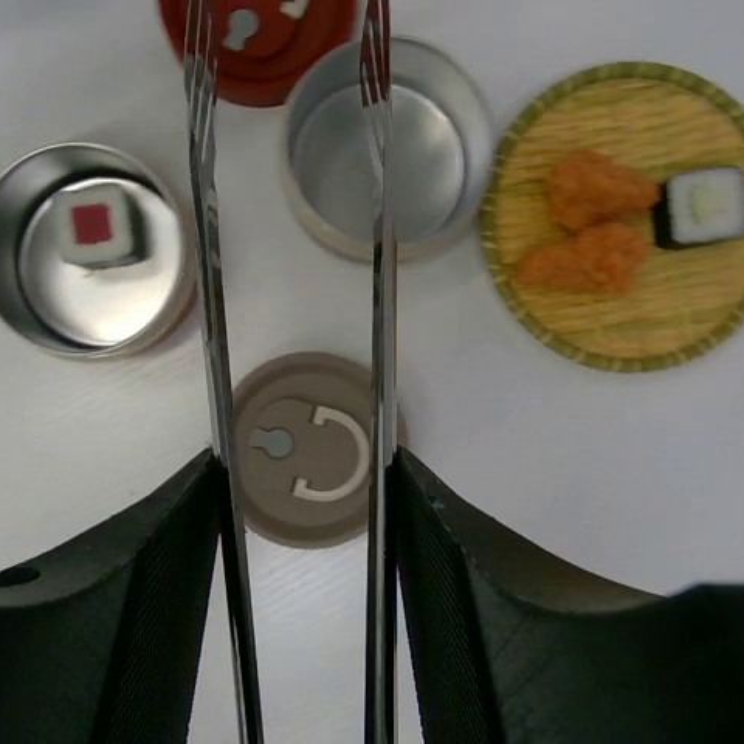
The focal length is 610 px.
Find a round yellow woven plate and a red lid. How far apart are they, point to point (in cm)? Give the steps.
Round yellow woven plate: at (657, 120), depth ≈ 35.4 cm
Red lid: at (276, 39), depth ≈ 34.5 cm
Difference in the image plane ≈ 22.8 cm
Depth difference = 35.4 - 34.5 = 0.9 cm
Total distance = √(difference in the image plane² + depth difference²) = √(22.8² + 0.9²) = 22.8 cm
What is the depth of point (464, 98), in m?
0.34
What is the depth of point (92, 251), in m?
0.33
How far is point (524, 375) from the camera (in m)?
0.37
